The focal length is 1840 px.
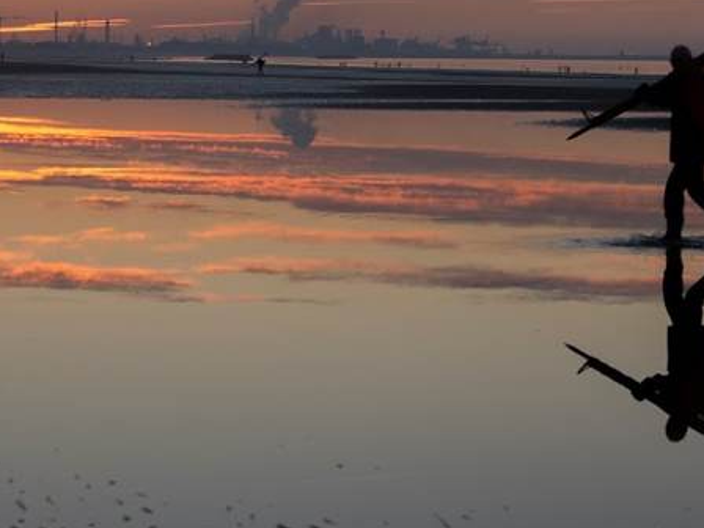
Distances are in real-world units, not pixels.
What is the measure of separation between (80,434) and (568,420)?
304 cm

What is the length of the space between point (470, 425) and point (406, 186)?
62.6 ft

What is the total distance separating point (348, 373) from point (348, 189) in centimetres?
1632

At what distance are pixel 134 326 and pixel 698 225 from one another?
11379mm

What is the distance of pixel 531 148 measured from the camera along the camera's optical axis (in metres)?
42.5

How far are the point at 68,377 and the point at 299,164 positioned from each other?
22.5m

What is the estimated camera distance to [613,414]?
12.0m

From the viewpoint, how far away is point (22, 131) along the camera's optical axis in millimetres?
47158

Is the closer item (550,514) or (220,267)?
(550,514)

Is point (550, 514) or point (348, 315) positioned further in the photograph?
point (348, 315)

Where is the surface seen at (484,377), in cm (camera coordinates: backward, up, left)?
(-1316, -81, -95)

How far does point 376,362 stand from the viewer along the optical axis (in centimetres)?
1374

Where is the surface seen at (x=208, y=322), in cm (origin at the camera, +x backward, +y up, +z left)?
(-1552, -49, 120)

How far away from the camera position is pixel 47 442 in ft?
35.6

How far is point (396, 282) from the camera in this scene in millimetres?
18265

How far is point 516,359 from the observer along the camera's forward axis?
13.9 meters

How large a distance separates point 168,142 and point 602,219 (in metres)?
19.1

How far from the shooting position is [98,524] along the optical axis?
9041 mm

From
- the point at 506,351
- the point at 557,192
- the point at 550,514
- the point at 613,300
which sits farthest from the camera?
the point at 557,192

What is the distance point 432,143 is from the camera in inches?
1739

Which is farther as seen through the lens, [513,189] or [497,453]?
[513,189]

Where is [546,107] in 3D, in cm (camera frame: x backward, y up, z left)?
(-7222, 614, -763)

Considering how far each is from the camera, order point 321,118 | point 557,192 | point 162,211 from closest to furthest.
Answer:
point 162,211 → point 557,192 → point 321,118
